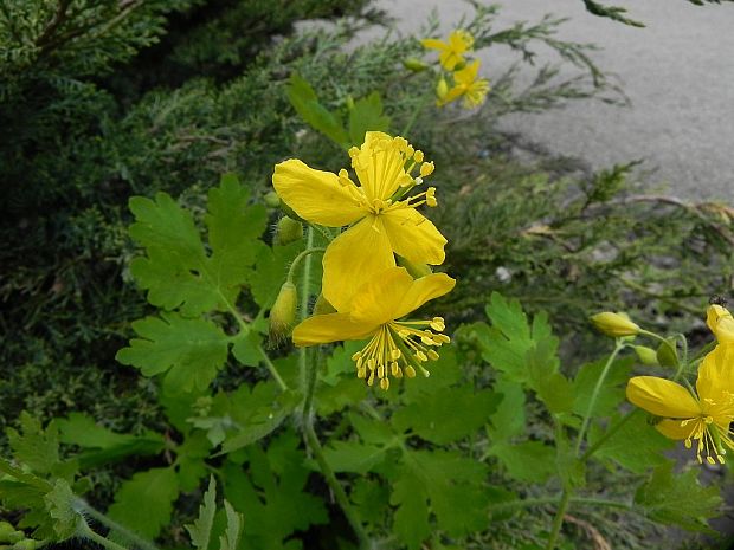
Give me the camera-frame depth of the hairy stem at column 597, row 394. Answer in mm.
182 mm
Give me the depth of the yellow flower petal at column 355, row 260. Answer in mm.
139 mm
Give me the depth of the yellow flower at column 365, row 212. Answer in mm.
143 mm
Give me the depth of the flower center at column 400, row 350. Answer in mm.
145 mm
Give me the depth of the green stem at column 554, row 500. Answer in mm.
178 mm
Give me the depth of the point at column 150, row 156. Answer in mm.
240 mm
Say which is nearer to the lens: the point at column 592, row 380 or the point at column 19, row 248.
The point at column 592, row 380
